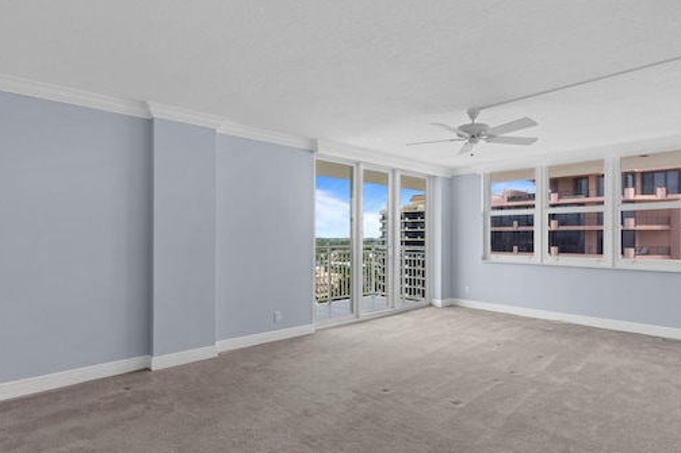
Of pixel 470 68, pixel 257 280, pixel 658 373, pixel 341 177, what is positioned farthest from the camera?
pixel 341 177

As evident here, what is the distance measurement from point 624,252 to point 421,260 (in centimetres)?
300

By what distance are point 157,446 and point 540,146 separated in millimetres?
5502

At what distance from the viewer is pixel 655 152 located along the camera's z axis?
5122mm

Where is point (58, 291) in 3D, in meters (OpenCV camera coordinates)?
(-2.38, 0.55, 3.57)

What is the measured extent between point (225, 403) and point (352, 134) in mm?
3276

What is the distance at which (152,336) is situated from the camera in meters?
4.01

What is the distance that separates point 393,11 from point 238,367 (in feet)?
11.0

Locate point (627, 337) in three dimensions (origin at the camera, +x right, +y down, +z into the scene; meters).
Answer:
(3.53, 1.37, 4.98)

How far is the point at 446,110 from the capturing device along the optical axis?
13.1 ft

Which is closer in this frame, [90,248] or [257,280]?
[90,248]

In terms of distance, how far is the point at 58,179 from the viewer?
142 inches

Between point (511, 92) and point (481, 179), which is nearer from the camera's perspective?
point (511, 92)

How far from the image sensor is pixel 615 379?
3.58 meters

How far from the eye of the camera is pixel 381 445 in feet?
8.22

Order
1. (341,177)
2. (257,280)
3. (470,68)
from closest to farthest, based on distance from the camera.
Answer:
(470,68) < (257,280) < (341,177)

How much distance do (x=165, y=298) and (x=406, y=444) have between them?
2694 mm

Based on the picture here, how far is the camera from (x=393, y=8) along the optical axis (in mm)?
2227

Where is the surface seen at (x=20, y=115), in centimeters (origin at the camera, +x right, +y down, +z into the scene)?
(-259, -90, 344)

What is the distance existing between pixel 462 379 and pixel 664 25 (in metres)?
2.93

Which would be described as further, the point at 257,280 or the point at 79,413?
the point at 257,280

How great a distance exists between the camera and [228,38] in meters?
2.61

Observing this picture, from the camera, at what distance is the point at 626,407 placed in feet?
9.84
